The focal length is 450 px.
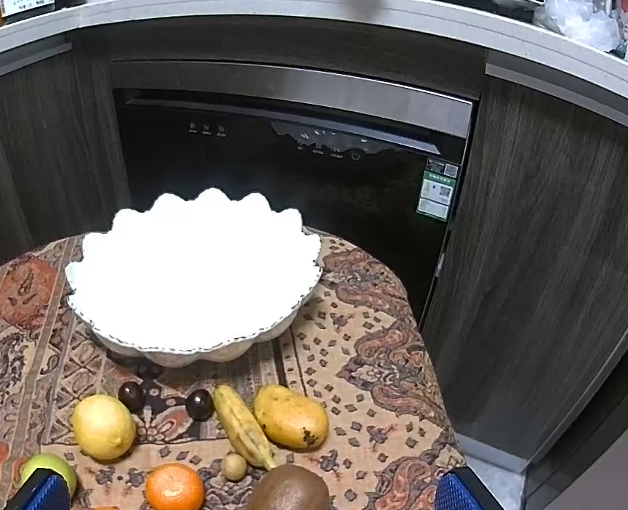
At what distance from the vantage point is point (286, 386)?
427 millimetres

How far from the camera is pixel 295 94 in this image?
0.610m

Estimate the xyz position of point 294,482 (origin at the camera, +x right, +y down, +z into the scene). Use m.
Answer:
(-0.012, 0.164, 0.297)

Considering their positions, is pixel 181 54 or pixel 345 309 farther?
pixel 181 54

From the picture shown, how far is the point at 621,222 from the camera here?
499mm

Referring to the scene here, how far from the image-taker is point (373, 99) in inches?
22.40

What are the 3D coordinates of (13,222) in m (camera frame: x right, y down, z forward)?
(-0.501, -0.077, 0.640)

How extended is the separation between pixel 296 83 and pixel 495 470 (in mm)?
865

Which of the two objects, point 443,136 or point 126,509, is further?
point 443,136

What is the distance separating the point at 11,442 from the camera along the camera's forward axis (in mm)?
334

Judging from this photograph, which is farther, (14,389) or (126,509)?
(14,389)

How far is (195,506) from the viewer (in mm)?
298

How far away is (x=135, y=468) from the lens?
0.336m

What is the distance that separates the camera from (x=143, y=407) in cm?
39.3

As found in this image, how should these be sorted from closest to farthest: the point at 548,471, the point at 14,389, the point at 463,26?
the point at 14,389, the point at 463,26, the point at 548,471

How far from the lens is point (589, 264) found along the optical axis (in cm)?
55.1

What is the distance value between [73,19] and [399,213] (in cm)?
62.0

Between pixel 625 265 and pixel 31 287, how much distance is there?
824 millimetres

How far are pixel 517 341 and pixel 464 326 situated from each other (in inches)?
3.71

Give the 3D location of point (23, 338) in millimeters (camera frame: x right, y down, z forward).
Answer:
(-344, 88, 448)

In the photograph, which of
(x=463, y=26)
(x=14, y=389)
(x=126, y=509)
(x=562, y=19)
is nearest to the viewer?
(x=126, y=509)

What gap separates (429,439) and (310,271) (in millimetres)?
213

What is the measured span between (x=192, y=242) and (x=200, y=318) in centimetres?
12.8
